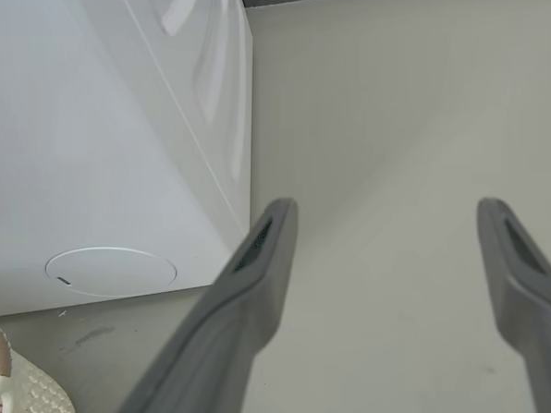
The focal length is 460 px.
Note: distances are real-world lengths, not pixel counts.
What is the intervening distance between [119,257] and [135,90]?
20.4 cm

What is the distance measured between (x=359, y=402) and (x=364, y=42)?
0.582 meters

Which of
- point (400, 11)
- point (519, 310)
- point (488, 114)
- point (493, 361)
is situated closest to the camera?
point (519, 310)

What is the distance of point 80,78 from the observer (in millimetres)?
293

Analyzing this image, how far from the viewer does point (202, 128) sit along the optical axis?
0.442m

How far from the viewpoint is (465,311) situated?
476 millimetres

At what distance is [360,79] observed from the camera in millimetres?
722

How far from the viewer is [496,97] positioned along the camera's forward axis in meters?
0.639

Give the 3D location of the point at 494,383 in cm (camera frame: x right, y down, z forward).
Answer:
(21.5, 17.9, 42.8)

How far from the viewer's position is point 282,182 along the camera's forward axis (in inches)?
24.99

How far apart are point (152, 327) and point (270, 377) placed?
0.150 m

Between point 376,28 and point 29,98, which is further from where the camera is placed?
point 376,28

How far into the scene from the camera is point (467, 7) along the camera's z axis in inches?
30.51

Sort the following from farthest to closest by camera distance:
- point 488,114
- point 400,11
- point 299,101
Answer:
1. point 400,11
2. point 299,101
3. point 488,114

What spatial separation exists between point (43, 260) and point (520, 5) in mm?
823

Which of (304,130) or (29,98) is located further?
(304,130)

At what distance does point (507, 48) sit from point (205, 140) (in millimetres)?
547

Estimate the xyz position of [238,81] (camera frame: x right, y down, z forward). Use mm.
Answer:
(-49, -174, 653)

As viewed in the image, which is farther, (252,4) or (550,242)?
(252,4)

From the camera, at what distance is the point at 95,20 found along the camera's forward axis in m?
0.271

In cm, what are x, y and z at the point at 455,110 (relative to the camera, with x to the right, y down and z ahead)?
(26.5, -14.5, 64.2)

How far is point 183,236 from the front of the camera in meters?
0.445

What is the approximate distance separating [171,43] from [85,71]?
118mm
